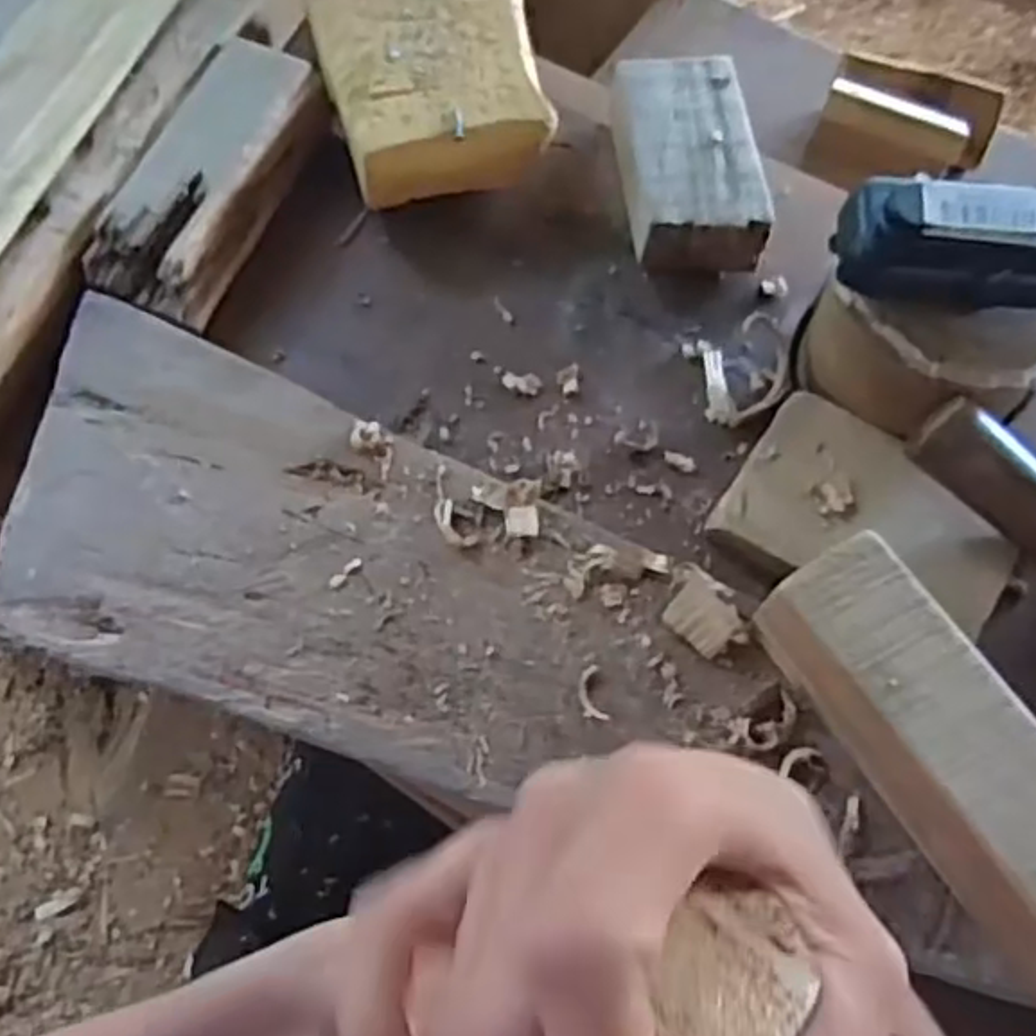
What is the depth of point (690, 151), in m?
0.51
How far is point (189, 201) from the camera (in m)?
0.50
